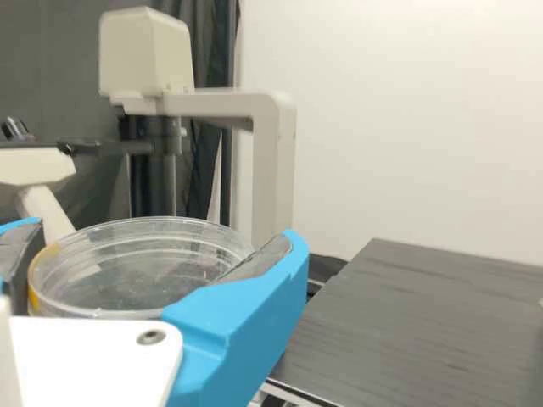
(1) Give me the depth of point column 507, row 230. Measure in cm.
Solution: approximately 91.4 cm
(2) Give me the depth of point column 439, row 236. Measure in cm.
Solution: approximately 97.1 cm
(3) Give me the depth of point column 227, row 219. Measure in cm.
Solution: approximately 126.8 cm
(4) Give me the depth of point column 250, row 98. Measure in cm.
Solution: approximately 29.4 cm
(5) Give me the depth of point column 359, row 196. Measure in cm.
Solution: approximately 104.6 cm
